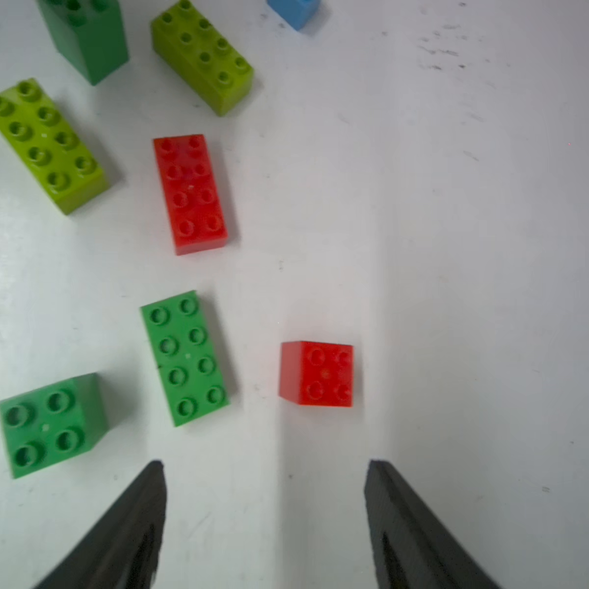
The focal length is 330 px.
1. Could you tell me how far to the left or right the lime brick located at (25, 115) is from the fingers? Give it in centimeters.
left by 13.4
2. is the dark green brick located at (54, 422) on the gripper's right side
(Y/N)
N
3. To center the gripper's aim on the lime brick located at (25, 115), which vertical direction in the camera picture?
up
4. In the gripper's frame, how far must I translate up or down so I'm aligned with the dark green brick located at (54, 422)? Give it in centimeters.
down by 2.7
